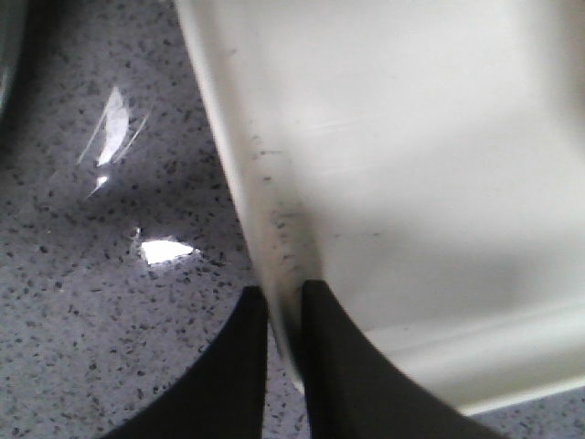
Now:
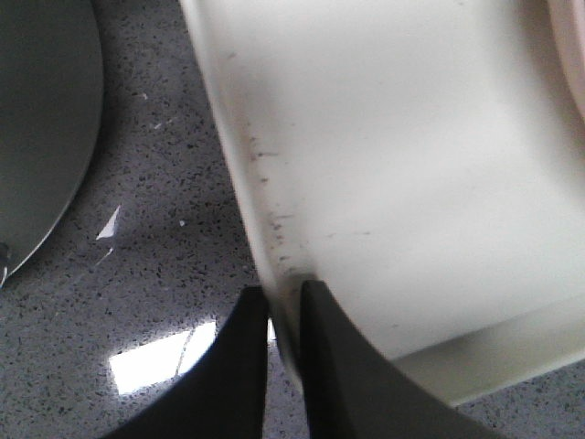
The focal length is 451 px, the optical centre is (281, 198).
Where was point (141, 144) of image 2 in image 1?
[115, 44]
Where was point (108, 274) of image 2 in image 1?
[70, 255]
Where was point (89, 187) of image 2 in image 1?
[30, 115]
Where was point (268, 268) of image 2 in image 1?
moved
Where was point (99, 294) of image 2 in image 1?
[58, 283]
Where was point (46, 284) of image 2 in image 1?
out of view
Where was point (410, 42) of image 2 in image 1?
out of view
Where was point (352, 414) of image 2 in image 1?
on the gripper
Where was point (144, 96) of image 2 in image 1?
out of view
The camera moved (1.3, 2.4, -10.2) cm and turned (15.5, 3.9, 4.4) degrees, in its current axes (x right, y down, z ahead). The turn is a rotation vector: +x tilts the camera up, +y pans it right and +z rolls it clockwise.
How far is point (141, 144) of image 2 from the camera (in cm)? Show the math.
Same point in image 1: (115, 44)
Lens distortion: small
With the camera's turn undone = (115, 44) rotated by (-15.5, -3.9, -4.4) degrees = (82, 183)
Shift in x = 82 - 141 = -59 px
Pixels from centre = 82 - 281 = -199 px
Depth = (focal length * move right - pixels from centre * move ahead) / shift = (451 * 1.3 - (-199) * (-10.2)) / (-59) = (586.3 - 2029.8) / (-59) = -1443.5 / (-59) = 24.5 cm
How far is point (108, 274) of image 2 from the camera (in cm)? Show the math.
Same point in image 1: (70, 255)
Lens distortion: small
With the camera's turn undone = (70, 255) rotated by (-15.5, -3.9, -4.4) degrees = (22, 411)
Shift in y = 411 - 274 = 137 px
Pixels from centre = 411 - 198 = 213 px
Depth = (focal length * move down - pixels from centre * move ahead) / shift = (451 * 2.4 - 213 * (-10.2)) / 137 = (1082.4 - (-2172.6)) / 137 = 3255 / 137 = 23.8 cm
